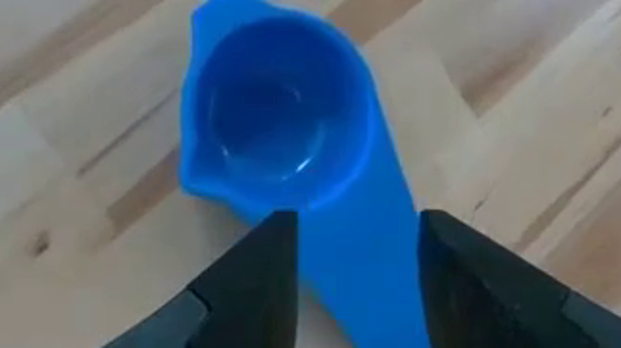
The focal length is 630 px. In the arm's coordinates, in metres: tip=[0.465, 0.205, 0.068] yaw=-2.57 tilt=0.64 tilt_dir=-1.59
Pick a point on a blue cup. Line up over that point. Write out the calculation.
Blue cup: pixel (287, 135)
Going straight down, the gripper lands at: (250, 240)
Offset right in the image ≈ 0.004 m
Offset up in the image ≈ 0.027 m
Image right, in the arm's axes = (cos(yaw), sin(yaw)) = (cos(-2.57), sin(-2.57)) = (-0.841, -0.541)
Image up, in the arm's axes = (-sin(yaw), cos(yaw)) = (0.541, -0.841)
Move = offset right × image right + offset up × image up = 0.004 × (-0.841, -0.541) + 0.027 × (0.541, -0.841) = (0.011, -0.025) m
Target = tip + move = (0.465, 0.205) + (0.011, -0.025) = (0.476, 0.180) m
Distance to move = √(0.011² + (-0.025)²) = 0.027 m
Lined up before moving (within 0.02 m)? 0.027 ≥ 0.02, so no
